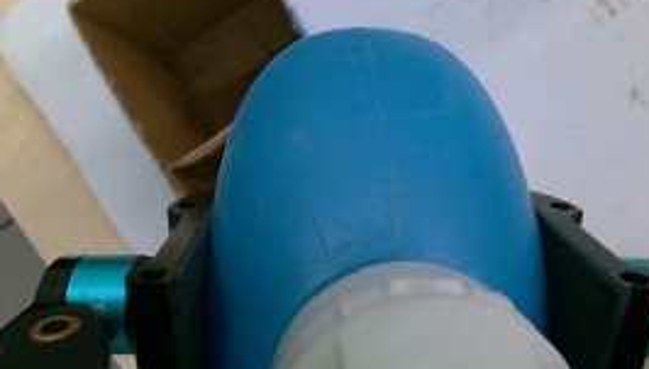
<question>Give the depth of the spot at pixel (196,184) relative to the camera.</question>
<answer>about 30.0 cm</answer>
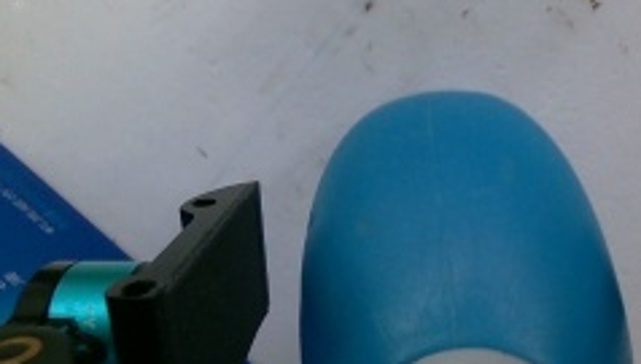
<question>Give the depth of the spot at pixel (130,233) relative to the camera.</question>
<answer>about 27.6 cm</answer>
